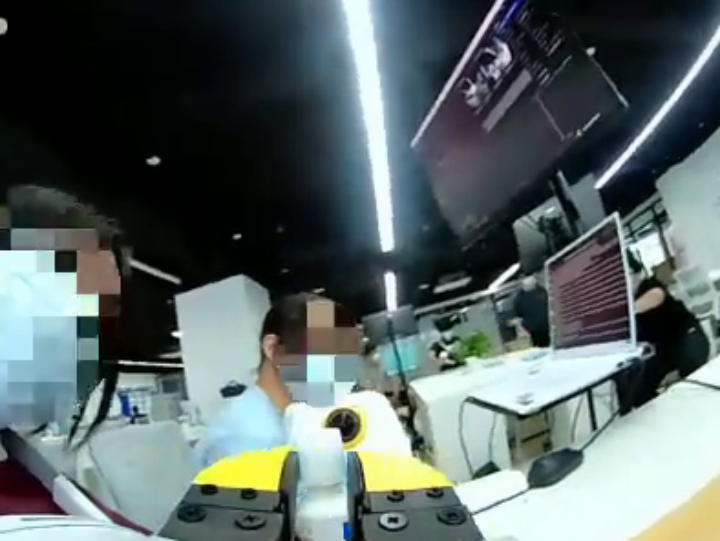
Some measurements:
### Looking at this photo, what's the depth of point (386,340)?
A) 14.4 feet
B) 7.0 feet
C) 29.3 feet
A) 14.4 feet

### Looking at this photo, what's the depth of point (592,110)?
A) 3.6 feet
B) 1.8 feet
B) 1.8 feet

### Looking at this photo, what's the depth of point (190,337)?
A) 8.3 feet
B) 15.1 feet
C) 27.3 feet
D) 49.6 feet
B) 15.1 feet

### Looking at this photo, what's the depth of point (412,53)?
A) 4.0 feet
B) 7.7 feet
B) 7.7 feet

